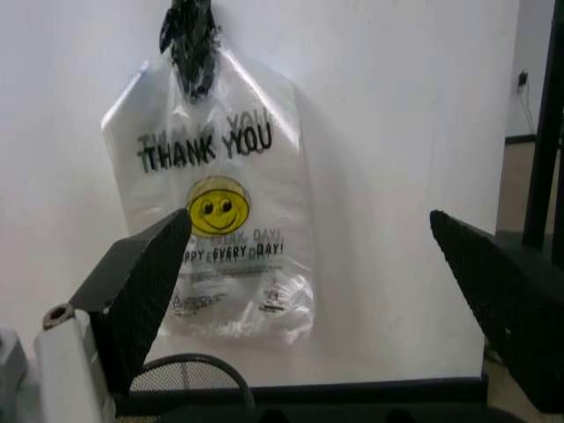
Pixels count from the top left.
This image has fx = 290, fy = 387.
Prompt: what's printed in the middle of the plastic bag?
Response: there's a yellow smiley face printed on it.

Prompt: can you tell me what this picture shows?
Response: a clear plastic bag with printing on it is seen against a plain white surface, between the two dark fingers of a gripper.

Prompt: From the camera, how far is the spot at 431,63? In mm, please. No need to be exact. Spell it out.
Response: four hundred fifty-three millimetres

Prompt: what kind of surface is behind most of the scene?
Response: a plain white surface

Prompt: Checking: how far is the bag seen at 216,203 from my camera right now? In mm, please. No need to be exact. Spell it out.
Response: four hundred eighty-four millimetres

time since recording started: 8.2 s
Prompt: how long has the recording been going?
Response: it's been going for 8.2 s.

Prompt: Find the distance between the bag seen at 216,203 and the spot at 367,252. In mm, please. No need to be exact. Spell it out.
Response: two hundred eighty-two millimetres

